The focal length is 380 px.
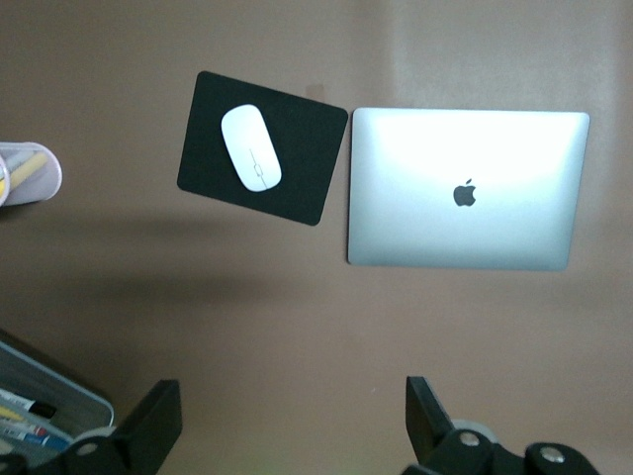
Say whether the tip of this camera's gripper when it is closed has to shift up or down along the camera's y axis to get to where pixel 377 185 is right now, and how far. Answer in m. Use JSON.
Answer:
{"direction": "up", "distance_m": 0.138}

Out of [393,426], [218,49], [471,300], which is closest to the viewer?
[218,49]

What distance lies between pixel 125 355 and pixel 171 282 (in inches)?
5.78

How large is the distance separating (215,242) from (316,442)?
1.163 ft

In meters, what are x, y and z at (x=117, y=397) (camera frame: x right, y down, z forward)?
(-0.323, 0.248, 0.607)

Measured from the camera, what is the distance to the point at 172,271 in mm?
559

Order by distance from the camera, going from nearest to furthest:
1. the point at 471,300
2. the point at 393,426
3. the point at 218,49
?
1. the point at 218,49
2. the point at 471,300
3. the point at 393,426

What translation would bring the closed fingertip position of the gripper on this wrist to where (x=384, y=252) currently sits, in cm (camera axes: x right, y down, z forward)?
(10.0, -4.7, 36.9)

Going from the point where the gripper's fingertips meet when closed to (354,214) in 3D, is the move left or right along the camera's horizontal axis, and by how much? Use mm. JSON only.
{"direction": "right", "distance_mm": 58}

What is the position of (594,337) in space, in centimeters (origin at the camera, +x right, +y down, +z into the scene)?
(39.8, 13.9, 54.9)

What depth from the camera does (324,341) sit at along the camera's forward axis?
1.871 ft

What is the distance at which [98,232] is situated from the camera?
55.3 centimetres

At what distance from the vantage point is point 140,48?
49.9 centimetres

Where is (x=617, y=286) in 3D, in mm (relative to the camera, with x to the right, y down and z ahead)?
(418, 62, 532)

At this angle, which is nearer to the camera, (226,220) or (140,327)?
(226,220)

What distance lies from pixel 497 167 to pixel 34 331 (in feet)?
2.372

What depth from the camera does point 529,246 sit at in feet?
1.714

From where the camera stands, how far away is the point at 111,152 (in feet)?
1.734

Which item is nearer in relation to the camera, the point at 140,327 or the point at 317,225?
the point at 317,225

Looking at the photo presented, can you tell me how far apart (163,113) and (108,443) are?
1.615 ft

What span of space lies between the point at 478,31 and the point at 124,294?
606 mm

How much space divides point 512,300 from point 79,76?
0.672 metres

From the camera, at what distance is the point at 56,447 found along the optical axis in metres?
0.561

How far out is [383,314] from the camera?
0.557 meters

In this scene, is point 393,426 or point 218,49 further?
point 393,426

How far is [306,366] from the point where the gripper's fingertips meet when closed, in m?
0.435

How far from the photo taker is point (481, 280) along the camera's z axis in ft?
1.771
